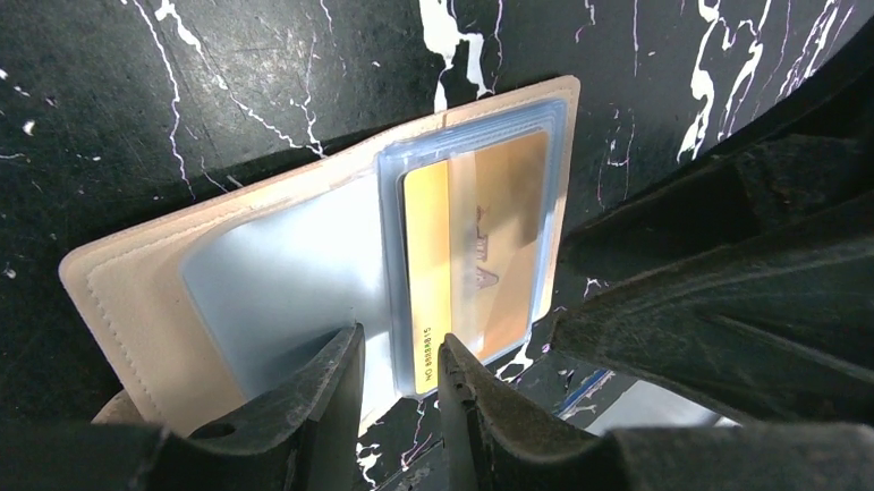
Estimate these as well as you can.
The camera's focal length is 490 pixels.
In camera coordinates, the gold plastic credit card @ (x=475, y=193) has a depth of 6.1 in.
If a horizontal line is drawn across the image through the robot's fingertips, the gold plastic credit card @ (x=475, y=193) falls above it.
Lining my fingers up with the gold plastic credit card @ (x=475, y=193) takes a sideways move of 1.0 in right.
